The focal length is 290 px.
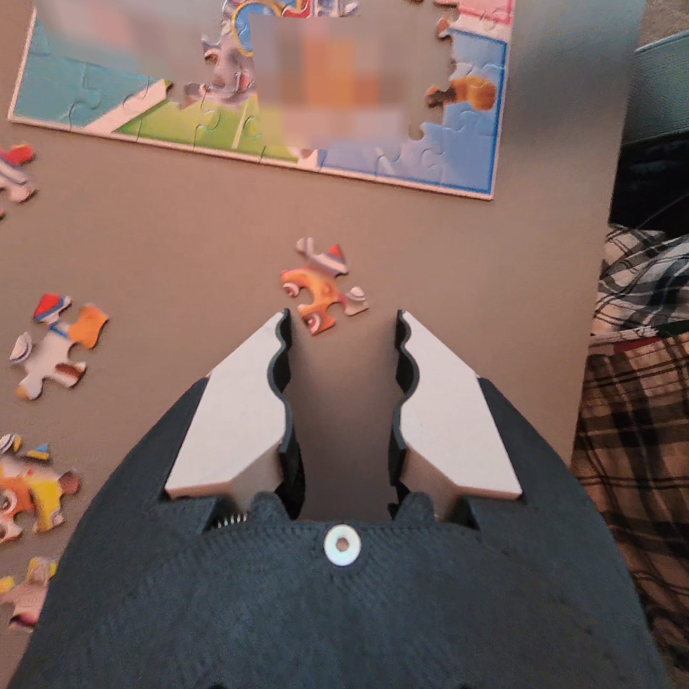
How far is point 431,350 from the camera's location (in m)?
0.103

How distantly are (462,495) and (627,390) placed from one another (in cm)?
23.9

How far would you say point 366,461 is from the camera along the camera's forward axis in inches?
5.93

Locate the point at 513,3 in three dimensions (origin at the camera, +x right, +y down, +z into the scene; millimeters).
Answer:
(101, -203, 172)

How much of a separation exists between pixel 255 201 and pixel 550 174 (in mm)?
169

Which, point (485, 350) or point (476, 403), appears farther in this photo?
point (485, 350)

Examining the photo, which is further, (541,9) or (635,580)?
(635,580)

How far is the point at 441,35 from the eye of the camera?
169 mm

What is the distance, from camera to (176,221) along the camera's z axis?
0.506 feet

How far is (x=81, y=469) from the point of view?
143 mm

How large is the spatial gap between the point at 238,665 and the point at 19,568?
0.186 m

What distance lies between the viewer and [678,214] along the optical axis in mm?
363

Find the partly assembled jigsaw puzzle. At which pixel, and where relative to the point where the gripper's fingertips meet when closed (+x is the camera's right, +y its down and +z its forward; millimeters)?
(410,168), offset (37, -84, 11)

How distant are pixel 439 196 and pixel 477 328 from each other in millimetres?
78

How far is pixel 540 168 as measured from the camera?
167mm

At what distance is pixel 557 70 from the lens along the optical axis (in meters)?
0.171

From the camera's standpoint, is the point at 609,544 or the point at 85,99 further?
the point at 85,99

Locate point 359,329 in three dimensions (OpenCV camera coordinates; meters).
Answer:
(0.008, -0.008, 0.155)
